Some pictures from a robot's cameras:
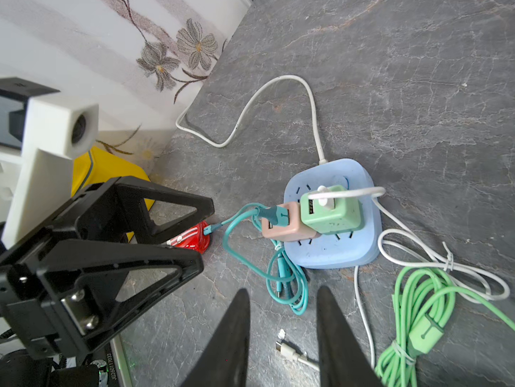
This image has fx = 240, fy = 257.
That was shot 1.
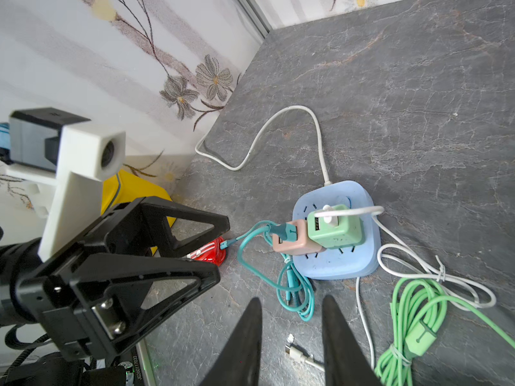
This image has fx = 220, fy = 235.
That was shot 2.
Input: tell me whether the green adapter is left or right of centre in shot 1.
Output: Right
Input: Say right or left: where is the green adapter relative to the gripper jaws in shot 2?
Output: Right
